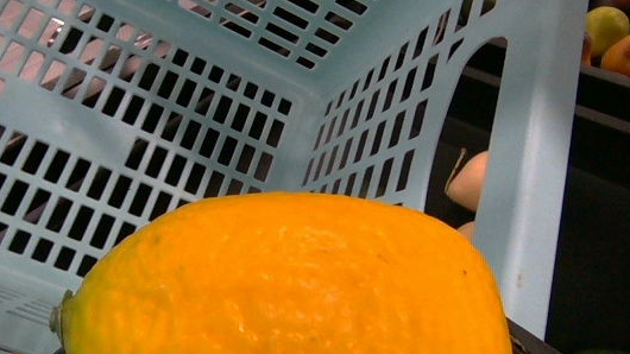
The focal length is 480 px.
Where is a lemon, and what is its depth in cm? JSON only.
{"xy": [290, 346], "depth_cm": 6.4}
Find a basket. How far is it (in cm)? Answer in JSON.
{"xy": [82, 82], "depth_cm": 30.9}
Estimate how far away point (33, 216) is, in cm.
29.9
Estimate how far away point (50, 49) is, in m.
0.300
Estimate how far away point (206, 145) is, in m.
0.329
